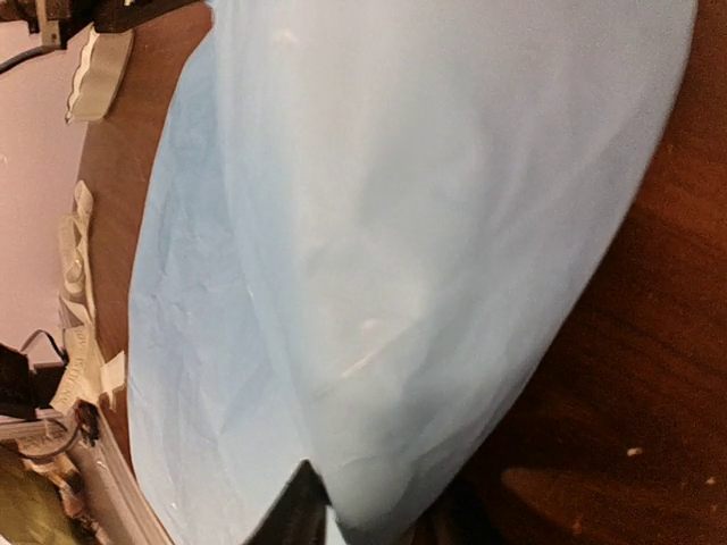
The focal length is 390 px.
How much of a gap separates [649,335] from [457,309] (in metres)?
0.044

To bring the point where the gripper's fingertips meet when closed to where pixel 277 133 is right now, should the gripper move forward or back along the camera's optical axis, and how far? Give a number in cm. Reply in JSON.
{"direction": "forward", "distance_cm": 2.6}

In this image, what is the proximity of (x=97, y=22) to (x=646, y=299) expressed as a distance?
252 millimetres

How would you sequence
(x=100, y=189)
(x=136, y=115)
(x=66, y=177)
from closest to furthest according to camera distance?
(x=136, y=115), (x=100, y=189), (x=66, y=177)

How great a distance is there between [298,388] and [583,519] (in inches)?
3.44

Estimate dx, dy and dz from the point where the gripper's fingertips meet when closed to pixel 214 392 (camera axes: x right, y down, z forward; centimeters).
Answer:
(-6.6, -0.4, 5.4)

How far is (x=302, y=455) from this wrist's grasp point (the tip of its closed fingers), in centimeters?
3.0

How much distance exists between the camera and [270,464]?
0.402 feet

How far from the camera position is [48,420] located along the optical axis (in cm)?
55.0

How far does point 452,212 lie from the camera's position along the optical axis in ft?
0.276

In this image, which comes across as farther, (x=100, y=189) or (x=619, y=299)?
(x=100, y=189)

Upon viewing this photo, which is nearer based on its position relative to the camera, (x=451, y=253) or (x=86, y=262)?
(x=451, y=253)

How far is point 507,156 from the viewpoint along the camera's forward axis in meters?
0.077

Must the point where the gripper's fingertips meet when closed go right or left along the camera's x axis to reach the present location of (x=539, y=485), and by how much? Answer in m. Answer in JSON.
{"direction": "right", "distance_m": 0.040}

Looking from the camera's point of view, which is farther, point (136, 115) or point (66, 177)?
point (66, 177)

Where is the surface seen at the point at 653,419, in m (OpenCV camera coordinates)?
(0.062, 0.033, 0.064)

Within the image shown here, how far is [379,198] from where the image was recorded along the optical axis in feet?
0.307

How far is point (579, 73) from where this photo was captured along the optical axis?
6.6 centimetres

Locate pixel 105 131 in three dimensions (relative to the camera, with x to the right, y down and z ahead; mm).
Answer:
(-297, -157, 344)

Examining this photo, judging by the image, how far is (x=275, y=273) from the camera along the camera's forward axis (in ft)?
0.388

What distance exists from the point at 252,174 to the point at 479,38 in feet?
0.288

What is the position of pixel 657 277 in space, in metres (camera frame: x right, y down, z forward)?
(0.061, 0.002, 0.066)

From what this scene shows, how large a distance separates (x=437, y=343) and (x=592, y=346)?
3.6cm

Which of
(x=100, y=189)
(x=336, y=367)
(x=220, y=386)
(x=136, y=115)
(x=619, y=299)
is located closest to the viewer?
(x=619, y=299)

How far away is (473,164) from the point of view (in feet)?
0.264

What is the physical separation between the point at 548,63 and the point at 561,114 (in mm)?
12

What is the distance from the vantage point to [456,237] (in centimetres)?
8.4
